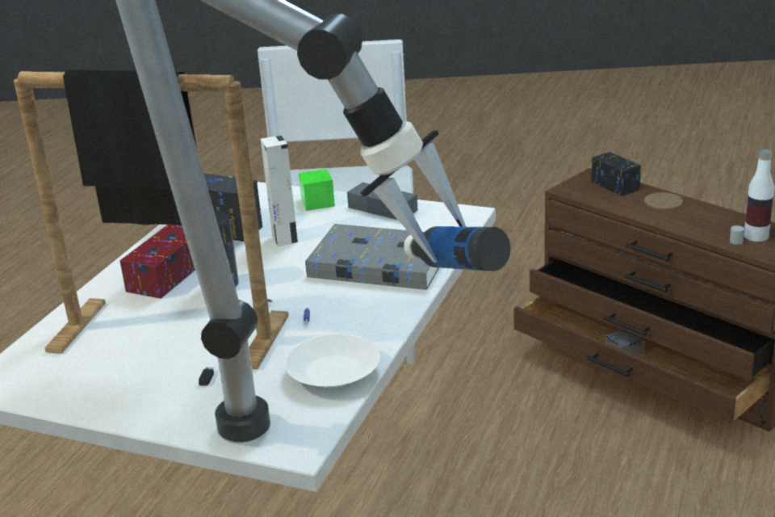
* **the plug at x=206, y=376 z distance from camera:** 1.69 m
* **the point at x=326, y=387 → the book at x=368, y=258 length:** 0.36 m
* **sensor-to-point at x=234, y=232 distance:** 2.10 m
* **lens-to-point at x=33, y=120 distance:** 1.67 m
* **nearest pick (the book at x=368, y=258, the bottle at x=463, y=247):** The bottle
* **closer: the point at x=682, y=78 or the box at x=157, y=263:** The box at x=157, y=263
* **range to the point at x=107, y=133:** 1.64 m
